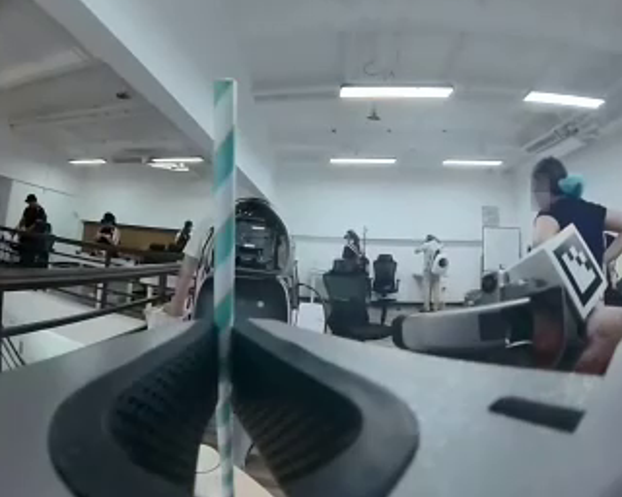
Which is closest to the camera between the point at (39, 344) and the point at (453, 107)?
The point at (39, 344).
Give the depth of the point at (459, 181) relative to the camera. Answer in cm. Round it.
About 626cm.
Could you check which is nearer to the camera, the point at (455, 134) or the point at (14, 26)?
The point at (14, 26).
Tell me which of the point at (65, 115) and the point at (172, 96) sits nearer to the lens.
The point at (172, 96).
Find the distance between the point at (14, 26) and the point at (459, 181). Answer in cm. Round it.
About 827cm.
The point at (39, 344) and the point at (65, 115): distance (cm)? Round it.
About 434cm.
